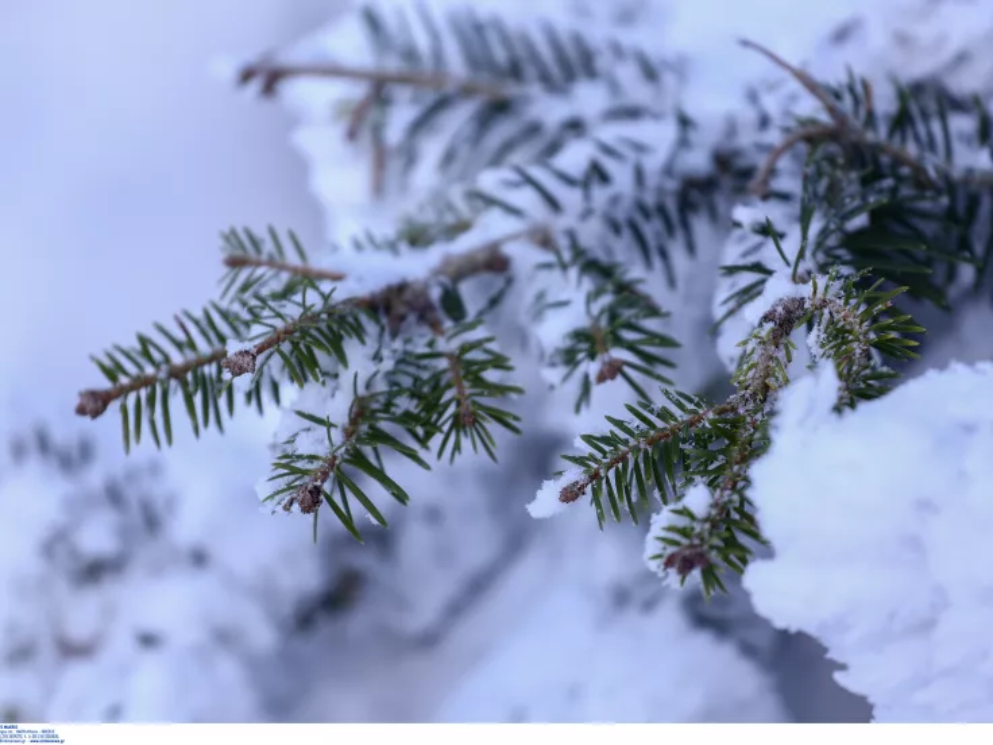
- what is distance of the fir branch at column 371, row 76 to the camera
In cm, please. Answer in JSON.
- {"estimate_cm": 48.0}
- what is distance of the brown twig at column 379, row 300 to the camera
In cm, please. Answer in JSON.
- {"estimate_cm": 33.5}
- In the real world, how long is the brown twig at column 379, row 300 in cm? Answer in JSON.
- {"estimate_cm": 15.8}
